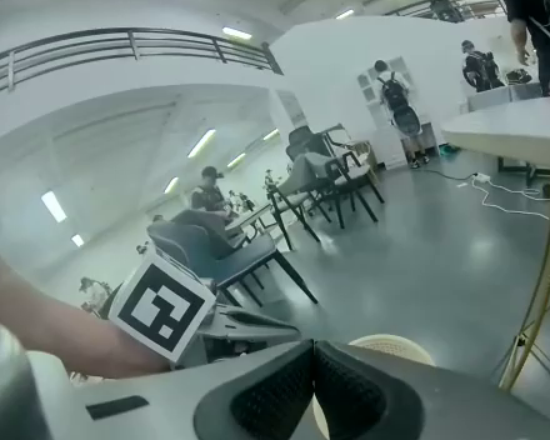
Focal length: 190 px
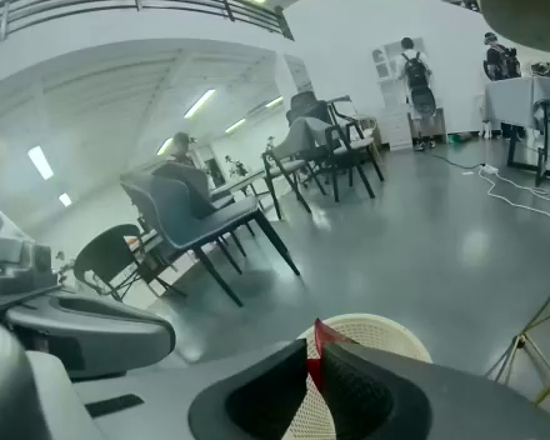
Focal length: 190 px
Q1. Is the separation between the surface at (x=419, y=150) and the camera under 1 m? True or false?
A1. False.

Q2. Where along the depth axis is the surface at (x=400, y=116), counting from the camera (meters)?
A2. Approx. 2.64 m.

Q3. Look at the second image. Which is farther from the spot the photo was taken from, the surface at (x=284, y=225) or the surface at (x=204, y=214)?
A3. The surface at (x=284, y=225).

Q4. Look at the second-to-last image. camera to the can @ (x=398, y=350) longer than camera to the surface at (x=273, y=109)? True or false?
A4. False.

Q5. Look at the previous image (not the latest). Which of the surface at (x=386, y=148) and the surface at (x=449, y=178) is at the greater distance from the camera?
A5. The surface at (x=386, y=148).

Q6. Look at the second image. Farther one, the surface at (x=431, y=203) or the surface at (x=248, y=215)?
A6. The surface at (x=431, y=203).

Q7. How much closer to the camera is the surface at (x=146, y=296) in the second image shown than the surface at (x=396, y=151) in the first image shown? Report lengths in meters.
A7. 1.34 m.

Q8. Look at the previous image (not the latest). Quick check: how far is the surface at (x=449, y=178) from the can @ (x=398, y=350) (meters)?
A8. Approx. 2.18 m.

